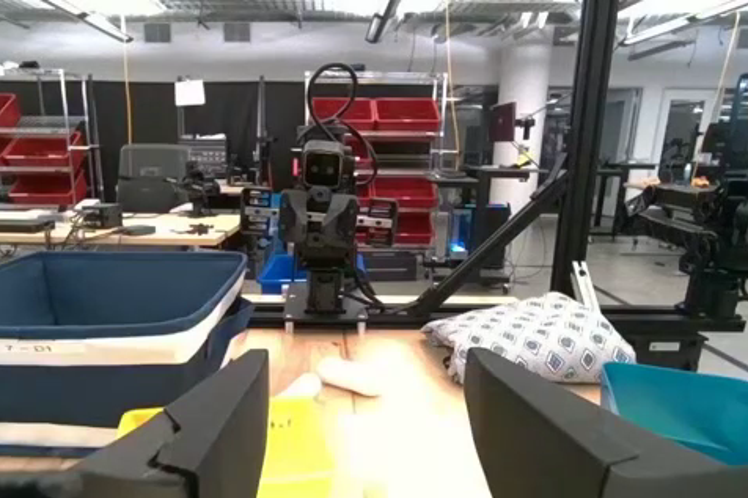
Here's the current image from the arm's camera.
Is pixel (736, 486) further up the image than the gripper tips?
No.
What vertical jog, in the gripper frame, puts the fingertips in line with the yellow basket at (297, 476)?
It's 6.9 inches down.
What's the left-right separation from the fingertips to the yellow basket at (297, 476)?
About 0.9 inches to the left, I think.
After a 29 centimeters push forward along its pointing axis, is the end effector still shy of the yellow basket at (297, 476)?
no
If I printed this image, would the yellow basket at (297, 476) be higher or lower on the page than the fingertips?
In the image, the yellow basket at (297, 476) appears lower than the fingertips.
